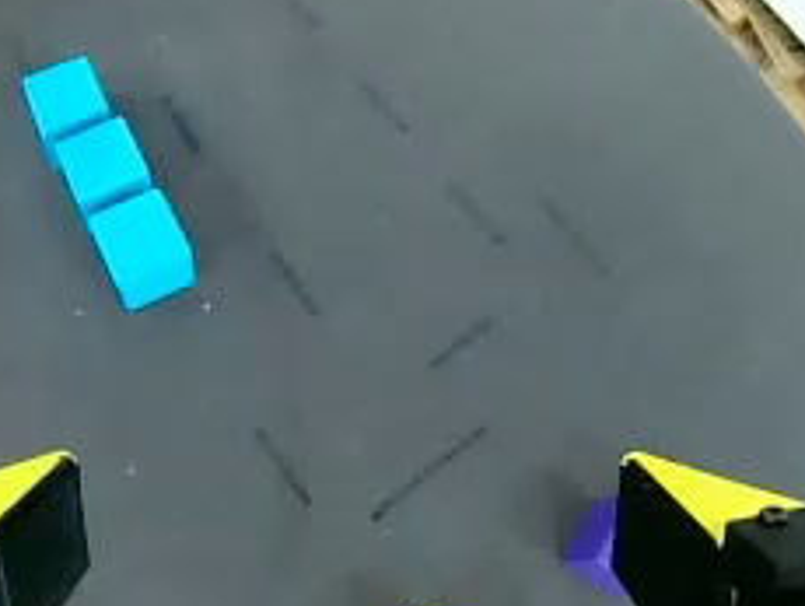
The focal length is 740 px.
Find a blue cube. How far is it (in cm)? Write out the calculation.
Pixel: (138, 239)
Endpoints: (122, 204), (167, 295)
Apparent size = sqrt((167 - 122)^2 + (295 - 204)^2) = 102 px
Real size ≈ 3.8 cm
Distance = focal length * real size / apparent size = 740 * 3.8 / 102 = 27.6 cm
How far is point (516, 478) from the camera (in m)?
0.269
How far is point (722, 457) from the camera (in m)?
0.284
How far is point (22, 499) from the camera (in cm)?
8.8
